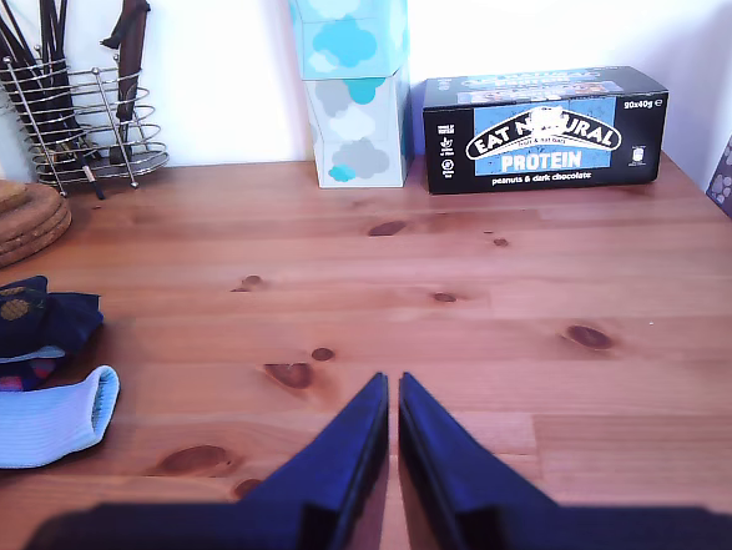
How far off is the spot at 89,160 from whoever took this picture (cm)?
71.2 cm from the camera.
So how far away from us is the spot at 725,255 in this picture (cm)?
Around 43.9 cm.
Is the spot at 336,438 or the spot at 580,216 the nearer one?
The spot at 336,438 is closer to the camera.
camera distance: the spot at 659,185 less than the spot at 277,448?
No
